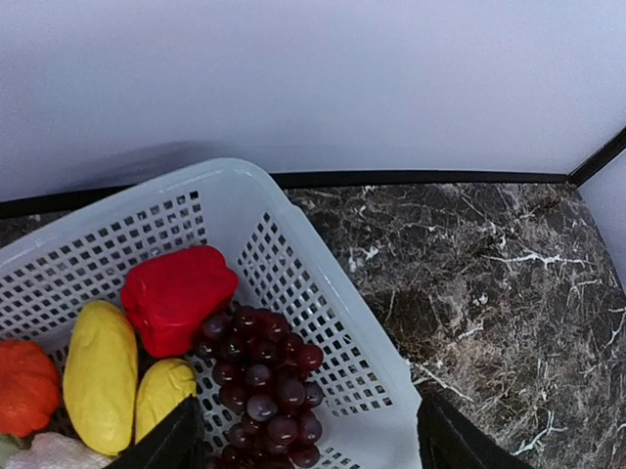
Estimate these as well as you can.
If the gripper moves right, does it get farther from the food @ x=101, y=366? True or false?
True.
Quick one: is the white basket @ x=225, y=204 right or left of the gripper in the frame?
left
In image coordinates, must the white basket @ x=225, y=204 move up or down to reach the food?
down
